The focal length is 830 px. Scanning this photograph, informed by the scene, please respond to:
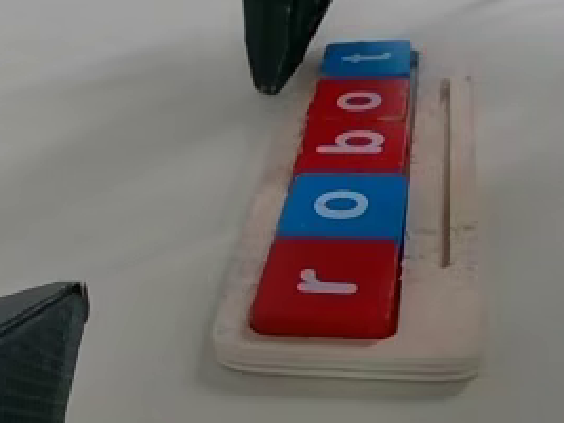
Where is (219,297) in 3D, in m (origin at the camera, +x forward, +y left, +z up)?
(0.205, 0.015, -0.022)

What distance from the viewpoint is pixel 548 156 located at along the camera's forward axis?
9.56 inches

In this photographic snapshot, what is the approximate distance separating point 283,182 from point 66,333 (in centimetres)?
14.4

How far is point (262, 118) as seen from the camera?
0.28 metres

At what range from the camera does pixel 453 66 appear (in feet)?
0.95

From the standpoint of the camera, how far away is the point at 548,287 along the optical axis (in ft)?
0.64

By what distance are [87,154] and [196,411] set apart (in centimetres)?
12.3

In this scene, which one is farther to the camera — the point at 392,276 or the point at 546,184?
the point at 546,184

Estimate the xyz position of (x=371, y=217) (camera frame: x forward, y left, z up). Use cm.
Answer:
(20.5, -2.2, -0.2)

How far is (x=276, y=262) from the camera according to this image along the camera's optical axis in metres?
0.19

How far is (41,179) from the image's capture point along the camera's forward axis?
0.26 m

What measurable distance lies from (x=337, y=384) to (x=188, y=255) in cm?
6.5

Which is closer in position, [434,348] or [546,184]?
[434,348]

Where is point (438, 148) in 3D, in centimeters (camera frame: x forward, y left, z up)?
(24.3, -4.6, 1.8)

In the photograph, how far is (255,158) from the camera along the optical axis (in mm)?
258

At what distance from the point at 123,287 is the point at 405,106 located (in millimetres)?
104

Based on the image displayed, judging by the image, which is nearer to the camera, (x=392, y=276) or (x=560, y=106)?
(x=392, y=276)

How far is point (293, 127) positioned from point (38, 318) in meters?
0.19

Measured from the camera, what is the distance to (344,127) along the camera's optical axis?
9.74 inches

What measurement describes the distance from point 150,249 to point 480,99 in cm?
12.1

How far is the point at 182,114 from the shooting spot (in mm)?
284
